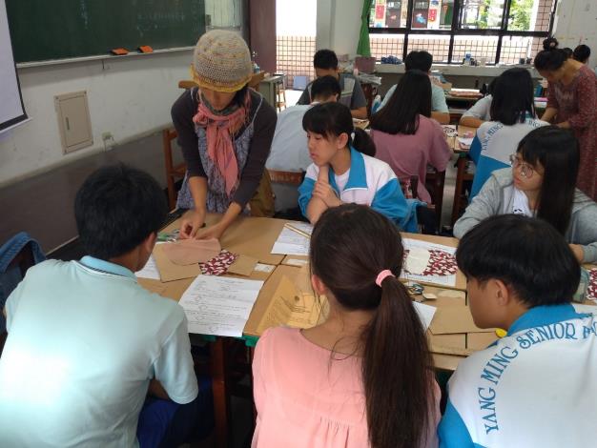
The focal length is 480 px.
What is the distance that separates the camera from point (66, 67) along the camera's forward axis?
11.1ft

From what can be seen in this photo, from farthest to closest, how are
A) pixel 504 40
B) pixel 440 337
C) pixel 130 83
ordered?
pixel 504 40
pixel 130 83
pixel 440 337

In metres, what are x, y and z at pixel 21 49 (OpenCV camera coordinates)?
(-1.72, -1.09, 2.97)

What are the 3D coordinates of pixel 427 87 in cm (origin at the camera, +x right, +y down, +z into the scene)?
(76, -81, 283)

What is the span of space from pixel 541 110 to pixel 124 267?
4399 mm

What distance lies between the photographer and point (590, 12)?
631 cm

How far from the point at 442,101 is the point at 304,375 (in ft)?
12.2

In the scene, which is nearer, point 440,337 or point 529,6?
point 440,337

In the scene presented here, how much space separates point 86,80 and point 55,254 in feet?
5.85

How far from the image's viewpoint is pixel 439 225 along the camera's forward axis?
3479mm

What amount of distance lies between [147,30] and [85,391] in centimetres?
400

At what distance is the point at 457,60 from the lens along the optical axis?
7340mm

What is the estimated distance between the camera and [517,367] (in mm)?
812

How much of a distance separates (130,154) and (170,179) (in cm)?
76

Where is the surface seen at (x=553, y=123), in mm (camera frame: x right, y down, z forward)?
(2023, -798, 3799)

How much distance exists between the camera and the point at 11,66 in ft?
9.28

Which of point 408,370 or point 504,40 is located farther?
point 504,40

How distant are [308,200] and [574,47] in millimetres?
6196

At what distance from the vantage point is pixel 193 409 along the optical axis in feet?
4.50

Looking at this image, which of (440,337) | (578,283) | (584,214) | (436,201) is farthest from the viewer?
(436,201)

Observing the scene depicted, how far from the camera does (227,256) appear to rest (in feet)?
5.56

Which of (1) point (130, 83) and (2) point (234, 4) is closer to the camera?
(1) point (130, 83)

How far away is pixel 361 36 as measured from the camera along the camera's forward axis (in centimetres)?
707
